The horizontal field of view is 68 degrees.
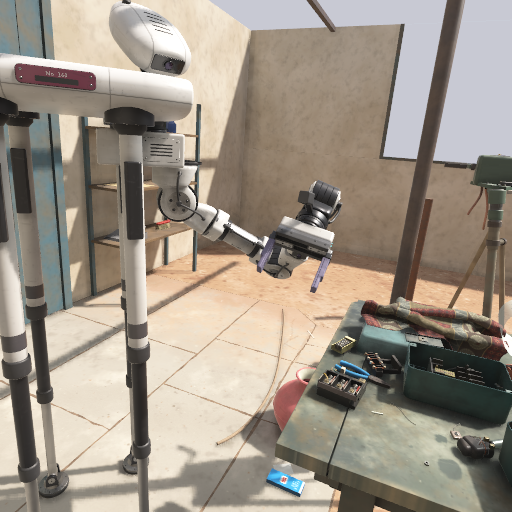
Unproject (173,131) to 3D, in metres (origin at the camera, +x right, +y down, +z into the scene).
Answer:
(-0.683, -1.031, 3.131)

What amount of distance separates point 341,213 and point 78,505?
12.933 ft

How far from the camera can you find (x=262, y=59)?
454.2 centimetres

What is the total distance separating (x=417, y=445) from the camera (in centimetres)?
63.5

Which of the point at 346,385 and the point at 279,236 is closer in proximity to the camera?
the point at 346,385

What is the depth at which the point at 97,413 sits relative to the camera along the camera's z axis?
5.622 ft

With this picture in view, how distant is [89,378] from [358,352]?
156.9cm

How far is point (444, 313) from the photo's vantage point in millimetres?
1007

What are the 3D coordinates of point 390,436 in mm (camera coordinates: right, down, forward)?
(231, 311, 650)

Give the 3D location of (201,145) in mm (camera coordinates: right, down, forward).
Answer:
(-574, -1164, 3982)

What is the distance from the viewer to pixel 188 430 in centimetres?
165.5

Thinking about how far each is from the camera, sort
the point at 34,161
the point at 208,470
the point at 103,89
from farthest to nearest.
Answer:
the point at 34,161 → the point at 208,470 → the point at 103,89

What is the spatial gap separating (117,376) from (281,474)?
1.00m

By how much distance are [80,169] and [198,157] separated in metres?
1.02

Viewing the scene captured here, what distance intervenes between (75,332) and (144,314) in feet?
5.63

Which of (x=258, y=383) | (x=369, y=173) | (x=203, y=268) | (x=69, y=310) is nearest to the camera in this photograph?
(x=258, y=383)

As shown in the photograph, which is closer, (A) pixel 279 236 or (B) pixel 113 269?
(A) pixel 279 236

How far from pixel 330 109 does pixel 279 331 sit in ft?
9.58

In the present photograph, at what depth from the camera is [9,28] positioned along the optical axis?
6.567 ft

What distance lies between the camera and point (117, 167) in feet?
3.61

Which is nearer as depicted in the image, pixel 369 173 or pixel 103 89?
pixel 103 89

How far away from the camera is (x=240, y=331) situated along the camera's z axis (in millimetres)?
2550

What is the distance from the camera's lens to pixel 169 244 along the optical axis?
148.51 inches
